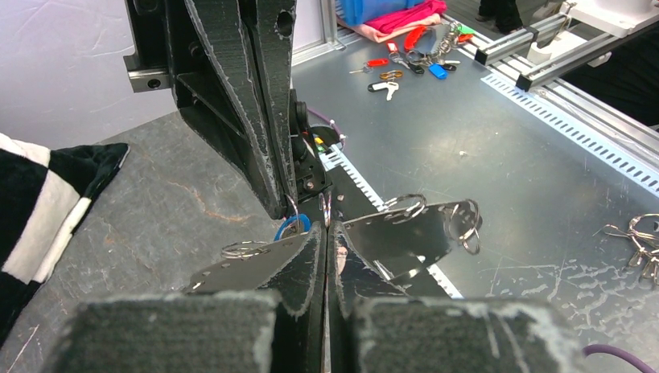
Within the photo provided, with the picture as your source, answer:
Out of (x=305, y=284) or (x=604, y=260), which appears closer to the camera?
(x=305, y=284)

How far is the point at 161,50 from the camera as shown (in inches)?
6.61

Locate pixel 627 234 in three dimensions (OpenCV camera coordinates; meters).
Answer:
(0.404, 0.065, 0.464)

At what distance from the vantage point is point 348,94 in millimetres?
709

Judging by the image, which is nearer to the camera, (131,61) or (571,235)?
(131,61)

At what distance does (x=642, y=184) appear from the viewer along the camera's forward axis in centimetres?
51.3

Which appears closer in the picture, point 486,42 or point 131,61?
point 131,61

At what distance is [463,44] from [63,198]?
2.733 feet

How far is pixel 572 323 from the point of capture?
40.3cm

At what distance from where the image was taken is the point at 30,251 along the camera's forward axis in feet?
1.558

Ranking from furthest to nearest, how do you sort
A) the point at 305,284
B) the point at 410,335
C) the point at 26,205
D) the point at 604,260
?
the point at 26,205, the point at 604,260, the point at 305,284, the point at 410,335

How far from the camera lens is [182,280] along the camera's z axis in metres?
0.488

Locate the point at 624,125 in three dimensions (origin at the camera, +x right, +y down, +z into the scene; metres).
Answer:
(0.509, -0.106, 0.590)

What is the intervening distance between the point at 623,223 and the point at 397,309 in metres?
0.601

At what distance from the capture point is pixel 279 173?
152mm

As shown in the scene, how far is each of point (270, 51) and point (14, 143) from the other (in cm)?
58.3

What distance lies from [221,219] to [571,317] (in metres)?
0.490

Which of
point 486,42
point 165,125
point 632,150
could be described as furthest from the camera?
point 486,42

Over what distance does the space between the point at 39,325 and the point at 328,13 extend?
77.0cm

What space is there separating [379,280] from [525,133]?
61.7 cm

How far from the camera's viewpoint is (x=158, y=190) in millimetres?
598

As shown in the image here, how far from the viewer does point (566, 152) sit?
56.4 cm

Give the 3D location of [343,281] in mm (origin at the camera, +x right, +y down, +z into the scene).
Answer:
(4, 24, 86)
